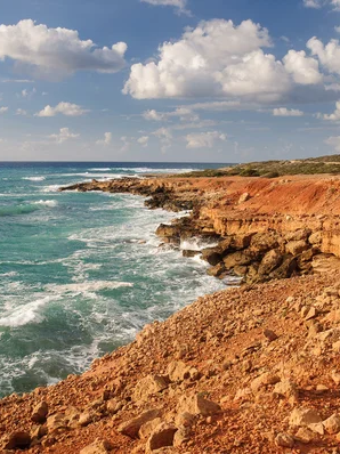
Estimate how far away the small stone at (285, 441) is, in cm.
509.8
